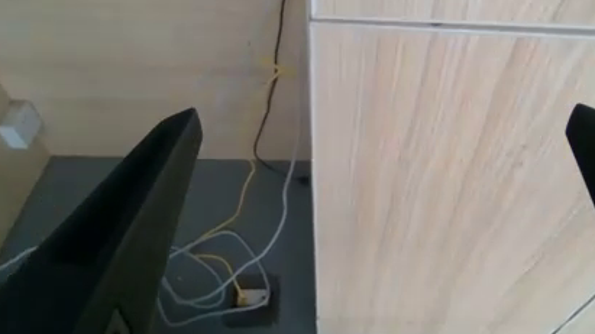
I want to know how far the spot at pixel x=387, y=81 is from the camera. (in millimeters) 392 millimeters
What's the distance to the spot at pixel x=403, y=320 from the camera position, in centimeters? 85.4 centimeters
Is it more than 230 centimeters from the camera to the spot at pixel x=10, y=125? no
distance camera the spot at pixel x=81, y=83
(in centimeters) 112.9 centimeters
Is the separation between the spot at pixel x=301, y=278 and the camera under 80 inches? yes
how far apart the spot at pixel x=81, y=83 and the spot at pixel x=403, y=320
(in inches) 34.0 inches
